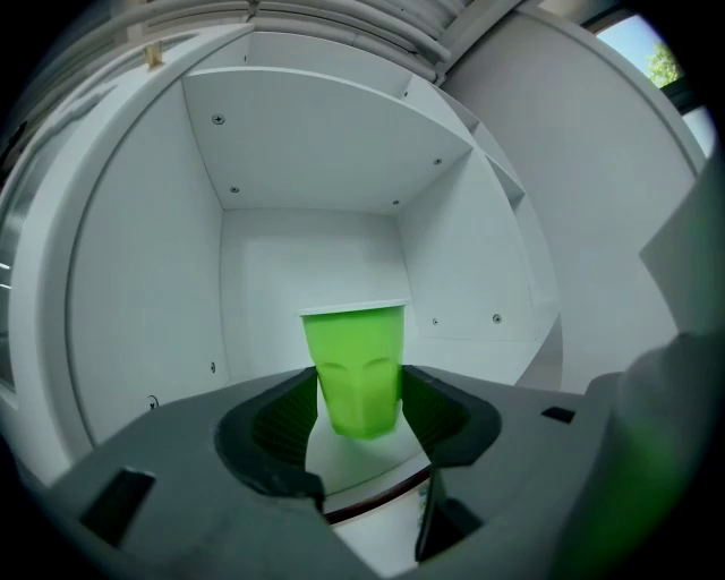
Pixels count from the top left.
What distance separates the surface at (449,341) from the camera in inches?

Approx. 11.7 inches

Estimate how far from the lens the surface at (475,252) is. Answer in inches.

Approx. 9.7 inches

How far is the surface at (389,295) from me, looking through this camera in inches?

Approx. 14.6 inches

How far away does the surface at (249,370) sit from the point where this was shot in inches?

Approx. 9.4 inches

